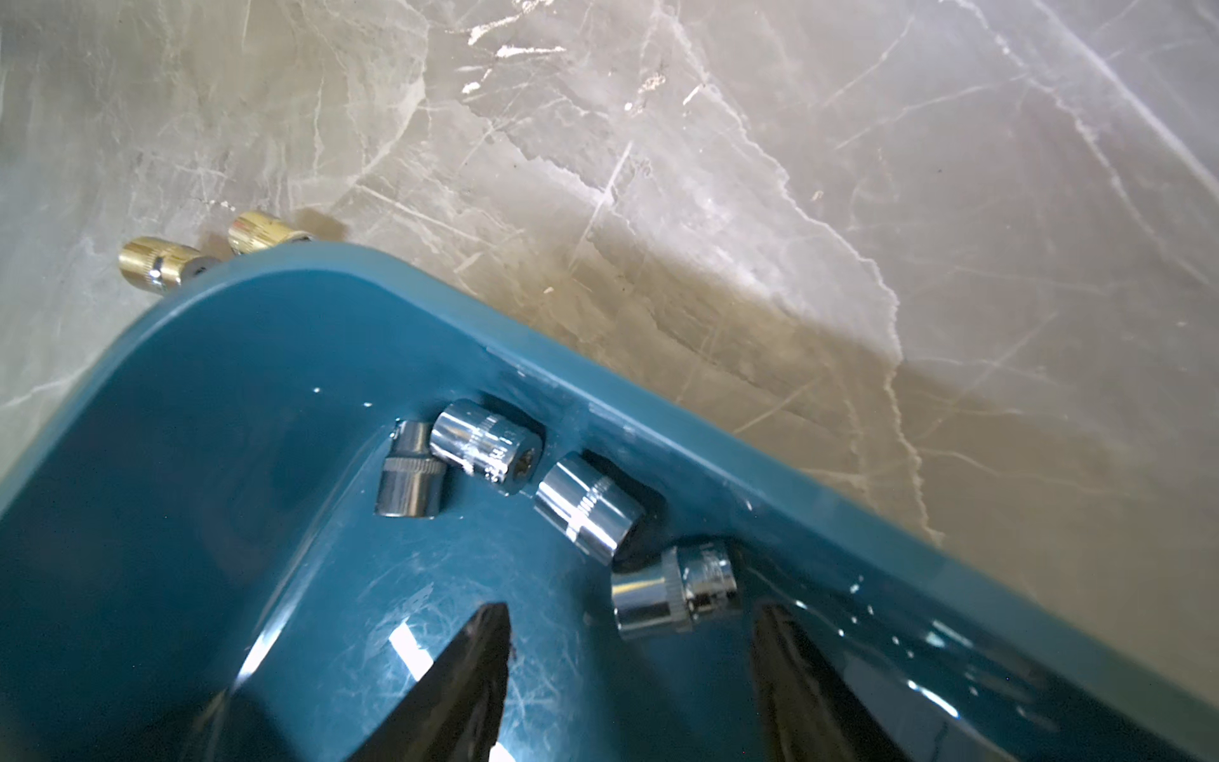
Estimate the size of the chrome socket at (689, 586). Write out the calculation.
Physical span ≈ 3.0 cm
Opposite edges: (612, 601), (734, 579)
Span in the image = √((734 − 612)² + (601 − 579)²) = 124 px
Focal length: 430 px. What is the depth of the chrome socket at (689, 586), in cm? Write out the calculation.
Depth = focal length × physical span / span in the image = 430 × 3.0 / 124 = 10.4 cm
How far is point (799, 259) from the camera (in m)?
0.134
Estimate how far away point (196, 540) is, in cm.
10.5
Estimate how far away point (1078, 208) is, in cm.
12.2
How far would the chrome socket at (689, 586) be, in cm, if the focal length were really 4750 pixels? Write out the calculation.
Depth = focal length × physical span / span in the image = 4750 × 3.0 / 124 = 114.9 cm
